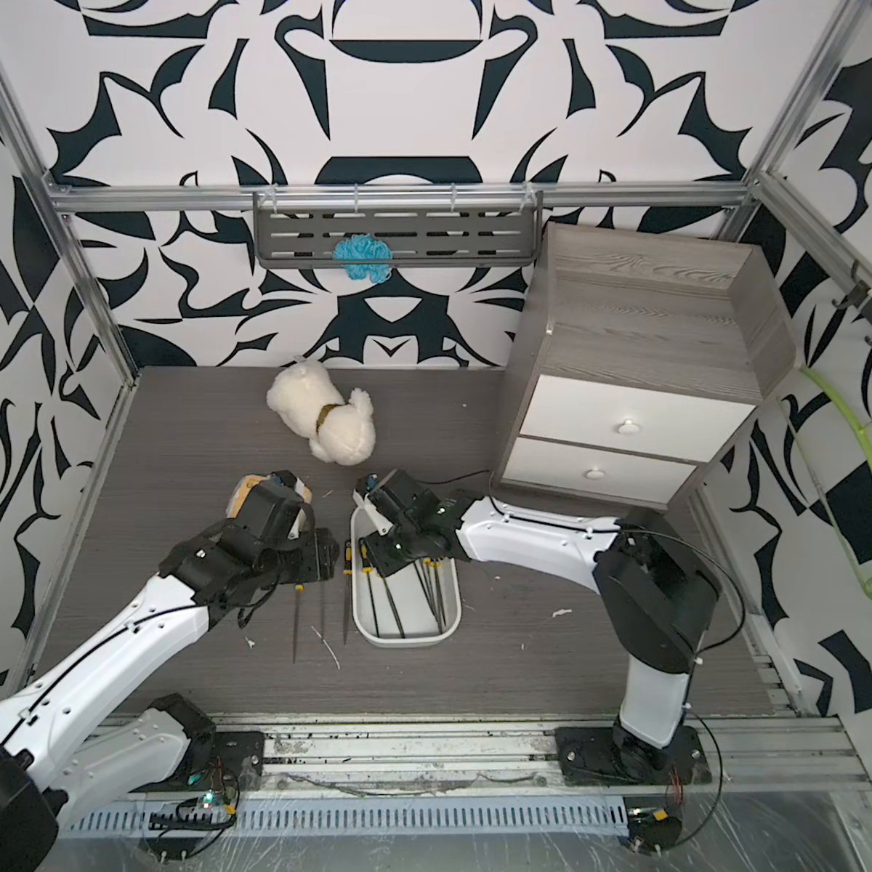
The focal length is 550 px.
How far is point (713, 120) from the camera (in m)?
0.875
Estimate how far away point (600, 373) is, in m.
0.786
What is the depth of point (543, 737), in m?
0.780
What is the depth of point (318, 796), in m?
0.730
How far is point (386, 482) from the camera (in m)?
0.711
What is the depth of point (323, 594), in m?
0.913
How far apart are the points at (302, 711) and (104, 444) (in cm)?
69.7
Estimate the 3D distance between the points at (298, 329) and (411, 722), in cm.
77.4
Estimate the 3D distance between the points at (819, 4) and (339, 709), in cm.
119.2
